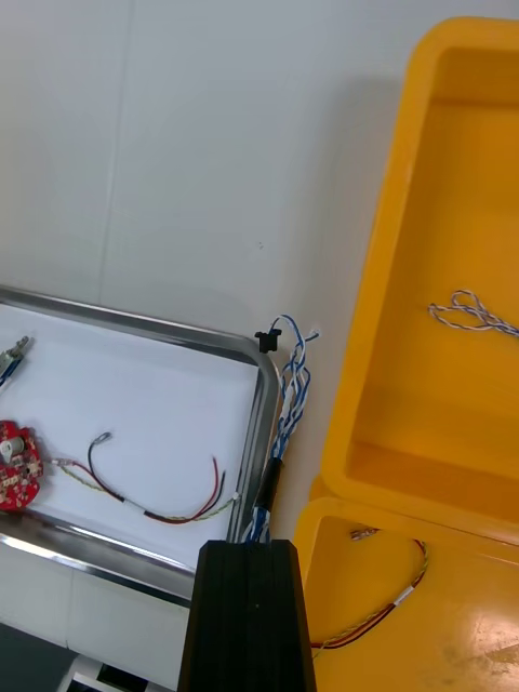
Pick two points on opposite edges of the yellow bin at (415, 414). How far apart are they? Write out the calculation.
Physical size ≈ 29.9 cm
Opposite edges: (420, 43), (420, 519)
Size in the image = 519 − 43 = 476 px
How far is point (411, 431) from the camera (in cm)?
34.5
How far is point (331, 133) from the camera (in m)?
0.325
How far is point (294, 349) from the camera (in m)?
0.352
